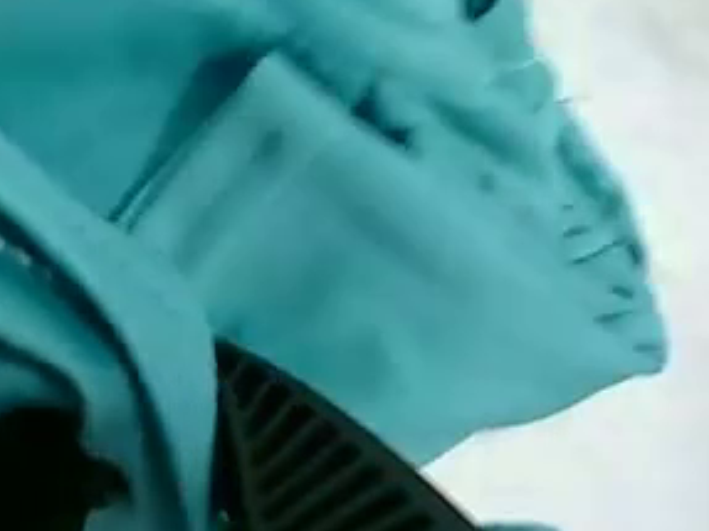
Less than 20 inches from the camera: is that where pixel [675, 510] is?
[A] No [B] Yes
Answer: [B]
Estimate how far pixel [675, 342] lies from pixel [371, 487] in the physical scene.
[A] 3 inches [B] 2 inches [C] 5 inches
Answer: [C]
Would pixel [658, 33] be farther from the viewpoint than pixel [371, 487]?
[A] No [B] Yes
Answer: [B]
Which is closer: pixel [344, 80], pixel [675, 342]?
[A] pixel [344, 80] [B] pixel [675, 342]
Answer: [A]
Please tell me whether pixel [702, 426] or pixel [92, 406] is farther from the camera.
[A] pixel [702, 426] [B] pixel [92, 406]
Answer: [A]
Estimate the real-world distance between pixel [675, 510] and pixel [658, 33].
[A] 4 inches [B] 21 inches [C] 12 inches [D] 7 inches
Answer: [A]
